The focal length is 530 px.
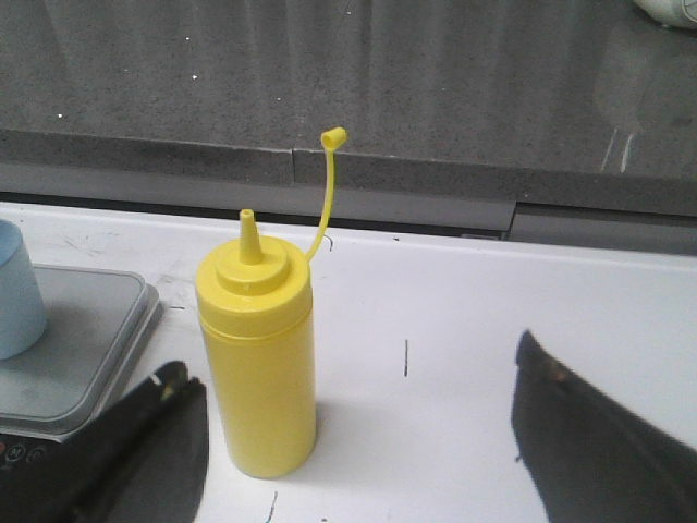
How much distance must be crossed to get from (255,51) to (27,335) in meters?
0.46

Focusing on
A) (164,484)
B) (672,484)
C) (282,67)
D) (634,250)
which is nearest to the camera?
(672,484)

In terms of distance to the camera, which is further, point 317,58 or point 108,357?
point 317,58

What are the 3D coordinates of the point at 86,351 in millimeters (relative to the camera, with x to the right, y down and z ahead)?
(-187, 74, 391)

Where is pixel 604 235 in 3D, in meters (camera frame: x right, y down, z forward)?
(0.265, -0.014, 0.552)

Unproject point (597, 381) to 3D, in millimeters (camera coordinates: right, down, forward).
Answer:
(200, 105, 429)

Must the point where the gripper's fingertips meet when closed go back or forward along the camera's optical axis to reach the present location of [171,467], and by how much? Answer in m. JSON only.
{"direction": "back", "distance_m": 0.019}

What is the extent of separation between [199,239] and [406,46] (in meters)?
0.39

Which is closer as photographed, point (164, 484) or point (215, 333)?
point (164, 484)

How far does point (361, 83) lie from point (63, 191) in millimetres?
352

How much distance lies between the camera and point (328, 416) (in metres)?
0.40

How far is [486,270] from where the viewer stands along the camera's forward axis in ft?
1.72

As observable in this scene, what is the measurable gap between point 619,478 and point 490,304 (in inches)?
16.89

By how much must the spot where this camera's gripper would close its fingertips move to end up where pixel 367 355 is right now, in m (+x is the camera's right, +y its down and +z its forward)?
(0.016, 0.056, 0.327)

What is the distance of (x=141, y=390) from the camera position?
9.7 cm

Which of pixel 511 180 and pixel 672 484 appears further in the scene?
pixel 511 180

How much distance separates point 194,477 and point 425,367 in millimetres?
344

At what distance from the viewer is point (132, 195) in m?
0.58

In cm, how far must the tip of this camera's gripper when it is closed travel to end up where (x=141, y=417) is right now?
4.6

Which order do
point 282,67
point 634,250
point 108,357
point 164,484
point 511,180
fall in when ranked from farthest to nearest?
point 282,67 → point 634,250 → point 511,180 → point 108,357 → point 164,484

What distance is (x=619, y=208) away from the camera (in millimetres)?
513

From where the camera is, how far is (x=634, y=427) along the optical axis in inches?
3.18

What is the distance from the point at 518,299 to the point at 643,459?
44.3 cm

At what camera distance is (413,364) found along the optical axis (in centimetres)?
43.7

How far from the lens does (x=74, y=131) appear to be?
0.53m

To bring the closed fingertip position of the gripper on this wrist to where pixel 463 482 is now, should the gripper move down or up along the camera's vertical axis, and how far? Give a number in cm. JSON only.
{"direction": "down", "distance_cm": 12.5}

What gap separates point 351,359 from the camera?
440mm
